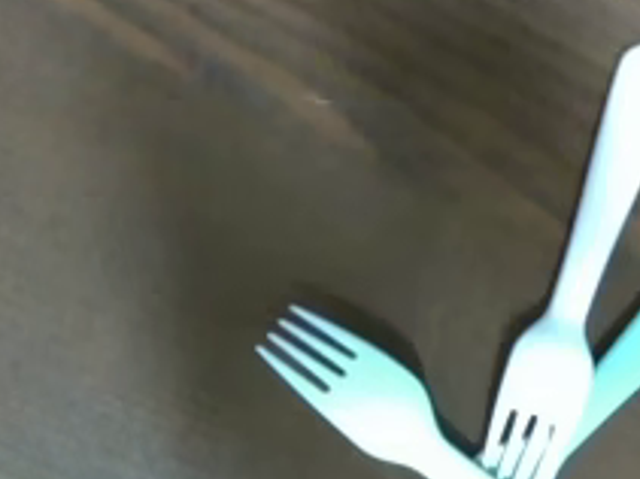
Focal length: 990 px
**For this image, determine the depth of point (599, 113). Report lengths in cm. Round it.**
33

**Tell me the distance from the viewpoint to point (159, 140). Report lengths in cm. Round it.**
30

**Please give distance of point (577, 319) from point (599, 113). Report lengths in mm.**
71

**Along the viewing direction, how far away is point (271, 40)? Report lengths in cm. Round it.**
32

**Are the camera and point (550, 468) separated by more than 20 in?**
No.

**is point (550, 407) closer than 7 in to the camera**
No.

